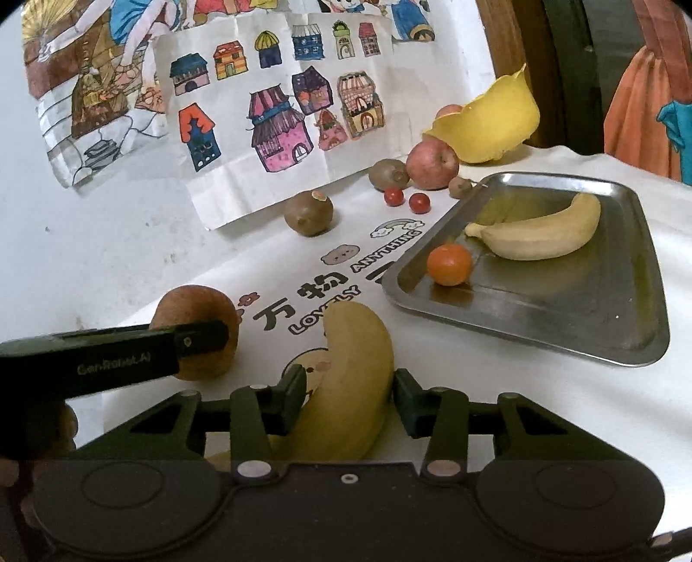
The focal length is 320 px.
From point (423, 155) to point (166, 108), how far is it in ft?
1.057

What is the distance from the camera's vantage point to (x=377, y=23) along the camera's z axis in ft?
1.249

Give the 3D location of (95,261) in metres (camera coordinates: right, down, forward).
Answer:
(-0.294, -0.042, 0.289)

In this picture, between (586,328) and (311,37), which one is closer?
(586,328)

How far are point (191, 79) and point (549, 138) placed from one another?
0.688 meters

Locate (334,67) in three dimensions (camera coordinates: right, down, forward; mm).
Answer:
(-20, -330, 379)

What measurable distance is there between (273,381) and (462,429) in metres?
0.154

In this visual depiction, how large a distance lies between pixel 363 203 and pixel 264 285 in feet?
0.646

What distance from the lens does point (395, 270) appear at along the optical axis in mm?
242

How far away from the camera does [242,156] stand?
0.357 metres

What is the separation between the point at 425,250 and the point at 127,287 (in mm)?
335

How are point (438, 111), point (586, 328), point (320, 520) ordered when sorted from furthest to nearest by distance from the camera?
point (438, 111)
point (586, 328)
point (320, 520)

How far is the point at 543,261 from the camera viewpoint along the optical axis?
0.228 meters

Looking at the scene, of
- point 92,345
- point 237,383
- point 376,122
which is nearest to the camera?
point 92,345

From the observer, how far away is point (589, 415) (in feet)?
0.393

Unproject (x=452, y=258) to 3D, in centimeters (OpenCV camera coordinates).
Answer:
(7.3, -2.8, 22.0)

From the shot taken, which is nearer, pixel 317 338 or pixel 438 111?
pixel 317 338

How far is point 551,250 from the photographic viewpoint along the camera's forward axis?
0.217m

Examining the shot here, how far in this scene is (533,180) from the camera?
0.351 metres

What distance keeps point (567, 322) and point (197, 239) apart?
0.384 m

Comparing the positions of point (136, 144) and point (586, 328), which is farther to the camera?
point (136, 144)

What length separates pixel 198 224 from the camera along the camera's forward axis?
355 mm

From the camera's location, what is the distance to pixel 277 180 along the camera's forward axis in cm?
39.0
